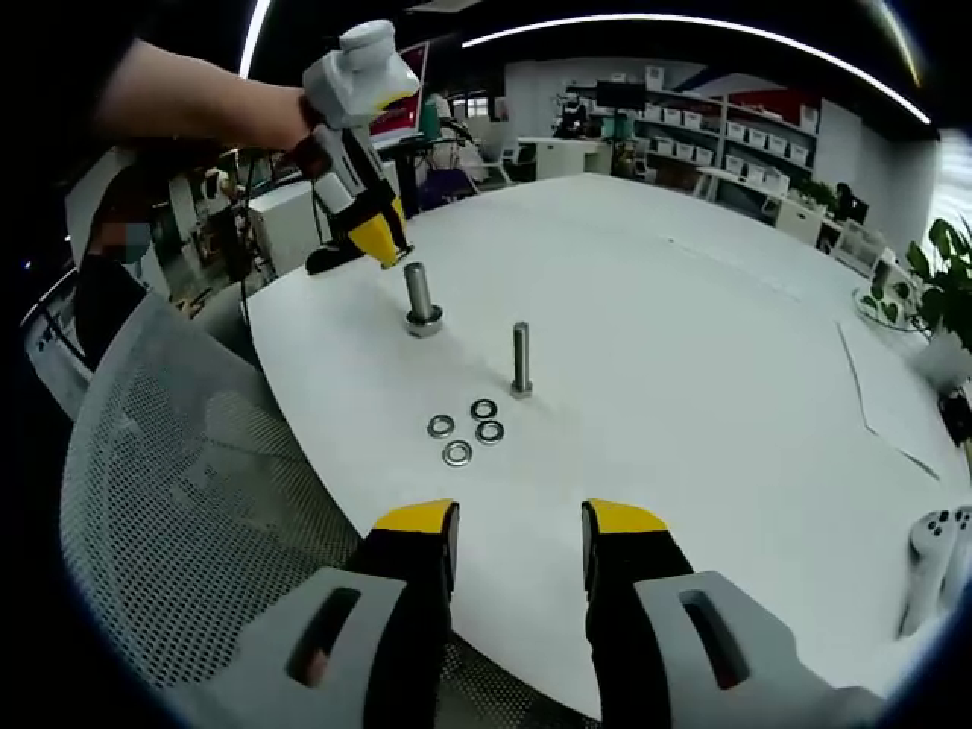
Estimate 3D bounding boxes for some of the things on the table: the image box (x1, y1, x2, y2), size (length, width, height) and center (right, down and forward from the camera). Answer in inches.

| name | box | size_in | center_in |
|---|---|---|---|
| metal bolt | [510, 322, 533, 399] | [0.5, 0.2, 2.3] | [0.9, 0.0, 8.6] |

